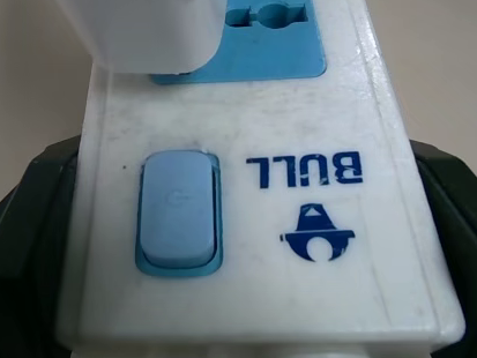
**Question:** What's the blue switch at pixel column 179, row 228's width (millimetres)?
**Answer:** About 12 millimetres, judging by the image.

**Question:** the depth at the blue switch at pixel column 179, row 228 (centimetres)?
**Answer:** Close to 6.7 centimetres.

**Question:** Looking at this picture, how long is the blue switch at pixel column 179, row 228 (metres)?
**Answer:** About 0.019 metres, I think.

